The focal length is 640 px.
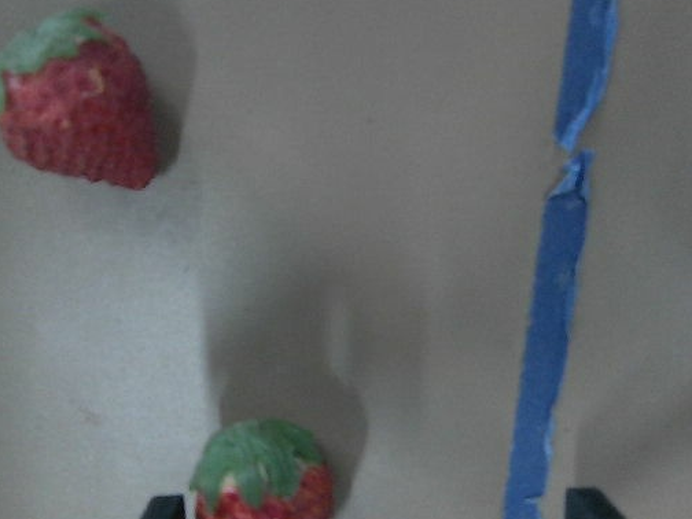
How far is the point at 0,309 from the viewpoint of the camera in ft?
0.496

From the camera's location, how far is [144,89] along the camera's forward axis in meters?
0.127

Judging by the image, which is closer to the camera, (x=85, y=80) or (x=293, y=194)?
(x=85, y=80)

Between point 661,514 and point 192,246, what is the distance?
127 mm

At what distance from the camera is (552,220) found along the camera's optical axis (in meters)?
0.141

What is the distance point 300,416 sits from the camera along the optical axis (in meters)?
0.151

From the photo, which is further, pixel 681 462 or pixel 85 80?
pixel 681 462

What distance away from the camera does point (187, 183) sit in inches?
5.67

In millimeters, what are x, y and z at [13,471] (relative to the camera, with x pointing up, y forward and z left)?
(-54, 158, 85)

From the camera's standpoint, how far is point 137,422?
0.504 ft

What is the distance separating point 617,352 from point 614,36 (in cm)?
6.8

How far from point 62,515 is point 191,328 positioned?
62mm

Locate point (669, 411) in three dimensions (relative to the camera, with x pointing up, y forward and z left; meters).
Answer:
(-0.035, 0.147, -0.074)

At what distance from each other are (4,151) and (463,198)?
0.105 meters

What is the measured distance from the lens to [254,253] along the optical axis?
14.6cm

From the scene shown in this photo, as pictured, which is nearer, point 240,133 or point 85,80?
point 85,80

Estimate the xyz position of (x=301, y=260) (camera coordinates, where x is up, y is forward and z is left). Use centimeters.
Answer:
(0.0, 14.5, 1.0)

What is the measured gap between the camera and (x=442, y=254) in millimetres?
144

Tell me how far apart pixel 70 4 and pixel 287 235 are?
6.9cm

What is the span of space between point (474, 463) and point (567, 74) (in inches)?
3.54

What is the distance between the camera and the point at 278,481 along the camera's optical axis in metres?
0.129
